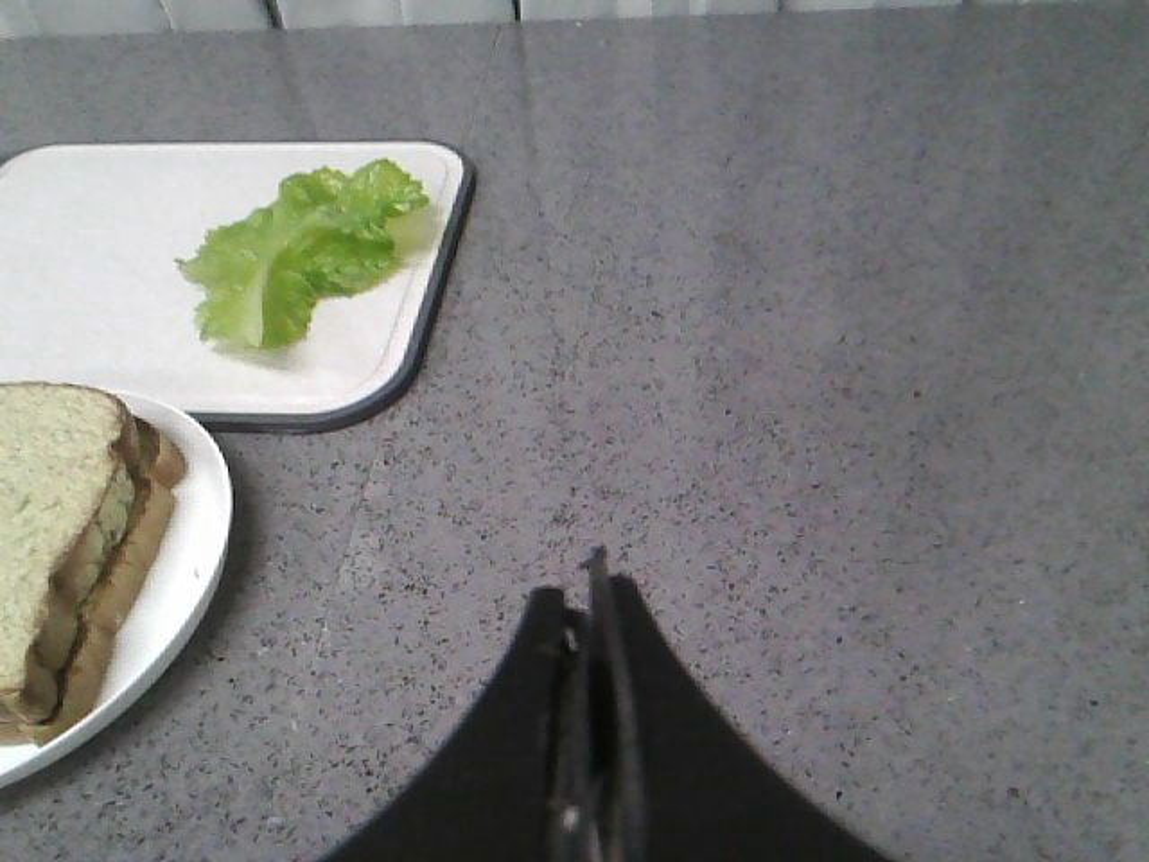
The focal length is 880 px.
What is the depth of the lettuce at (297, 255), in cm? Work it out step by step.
True span ≈ 13.6 cm
Opposite edges: (198, 324), (411, 177)
Apparent span = √((411 - 198)² + (324 - 177)²) = 259 px
Depth = focal length · true span / apparent span = 880 · 13.6 / 259 = 46.2 cm
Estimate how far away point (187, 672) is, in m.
0.322
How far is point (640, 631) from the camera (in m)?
0.097
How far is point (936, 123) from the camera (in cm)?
55.2
